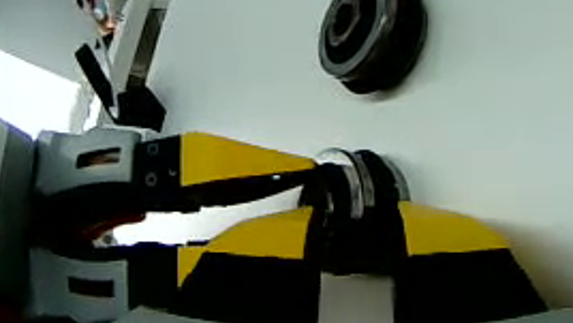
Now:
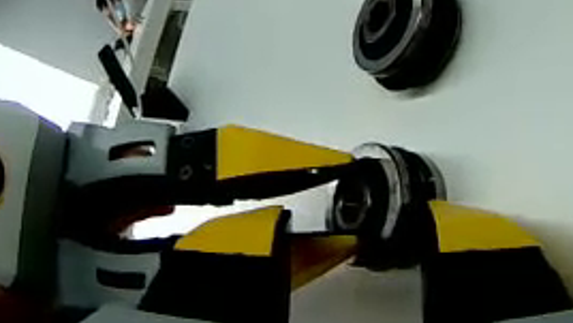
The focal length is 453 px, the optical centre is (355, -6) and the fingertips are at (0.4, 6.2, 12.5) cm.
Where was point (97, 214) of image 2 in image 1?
[67, 223]
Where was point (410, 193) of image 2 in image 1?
[374, 197]
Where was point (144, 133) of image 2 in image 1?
[111, 140]
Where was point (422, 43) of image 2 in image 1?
[386, 46]
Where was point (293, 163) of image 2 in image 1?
[257, 169]
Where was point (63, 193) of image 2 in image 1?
[32, 202]
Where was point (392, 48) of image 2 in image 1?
[356, 51]
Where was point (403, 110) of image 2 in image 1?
[368, 113]
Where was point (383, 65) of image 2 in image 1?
[348, 68]
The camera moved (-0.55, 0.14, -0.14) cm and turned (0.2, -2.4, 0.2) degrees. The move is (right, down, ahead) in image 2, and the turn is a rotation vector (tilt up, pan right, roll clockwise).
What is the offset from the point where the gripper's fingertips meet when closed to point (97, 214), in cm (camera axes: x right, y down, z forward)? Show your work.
Same point in image 1: (67, 223)
Lens distortion: too large to triangulate
Depth by eye ≈ 14.5 cm
Right of the camera ≈ -10.4 cm
Down from the camera ≈ 8.9 cm
From the fingertips = (right, down, depth) − fingertips = (-10.4, 8.9, 14.5) − (0.4, 6.2, 12.5) = (-10.8, 2.7, 2.0) cm
If I closed now, would that point be between the fingertips? no
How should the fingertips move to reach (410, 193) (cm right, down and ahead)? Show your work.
Same point in image 1: (374, 197)
Lens distortion: too large to triangulate
Depth by eye ≈ 12.1 cm
Right of the camera ≈ 1.6 cm
Down from the camera ≈ 5.7 cm
From the fingertips = (right, down, depth) − fingertips = (1.6, 5.7, 12.1) − (0.4, 6.2, 12.5) = (1.2, -0.5, -0.4) cm
If I closed now, would that point be between the fingertips? yes
